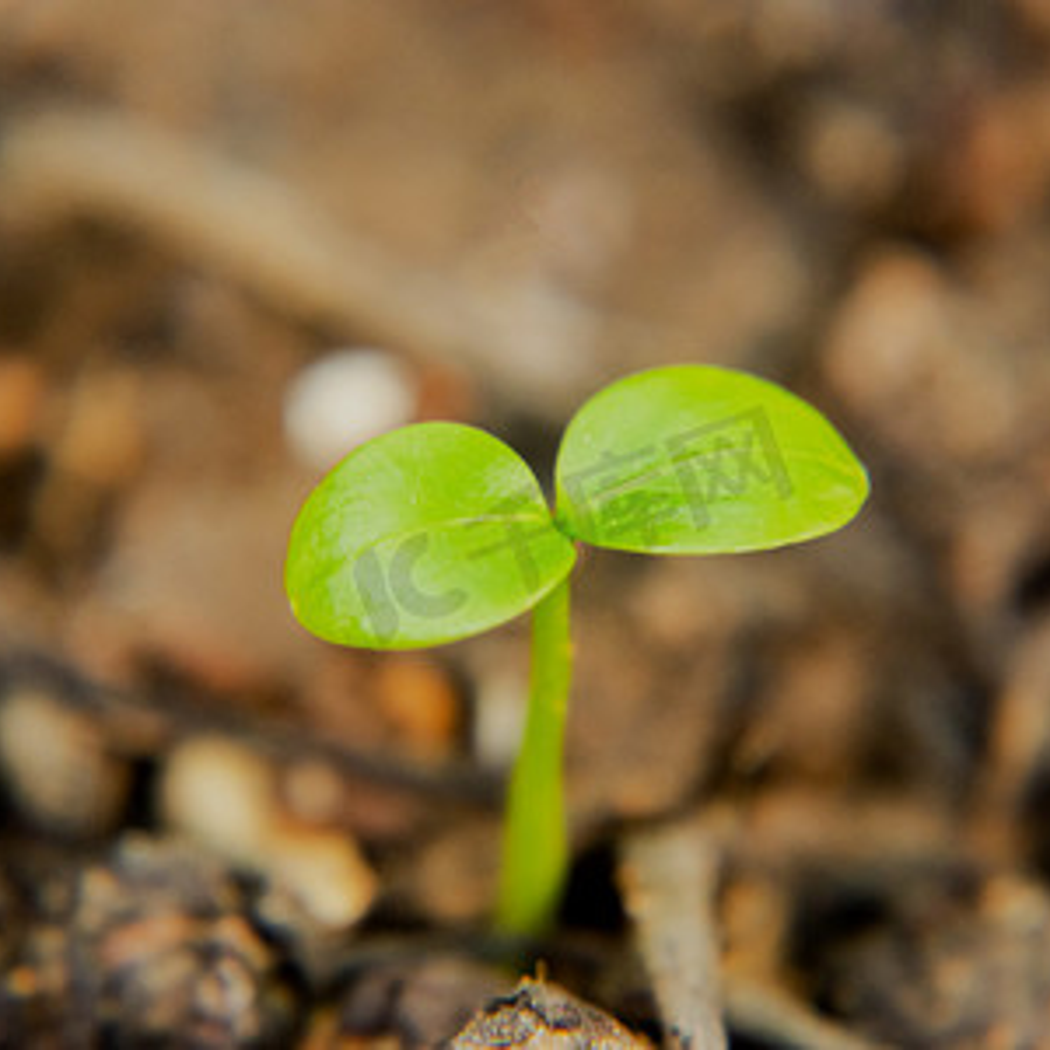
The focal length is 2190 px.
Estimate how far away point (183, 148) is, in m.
0.142
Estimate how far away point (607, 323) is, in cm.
14.0
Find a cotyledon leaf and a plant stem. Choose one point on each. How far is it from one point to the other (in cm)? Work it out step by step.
Cotyledon leaf: pixel (701, 467), depth ≈ 8.2 cm
Plant stem: pixel (540, 782), depth ≈ 9.5 cm
Difference in the image plane ≈ 1.5 cm
Depth difference = 9.5 - 8.2 = 1.3 cm
Total distance = sqrt(difference in the image plane^2 + depth difference^2) = sqrt(1.5^2 + 1.3^2) = 2.0 cm
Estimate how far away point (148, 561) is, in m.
0.123
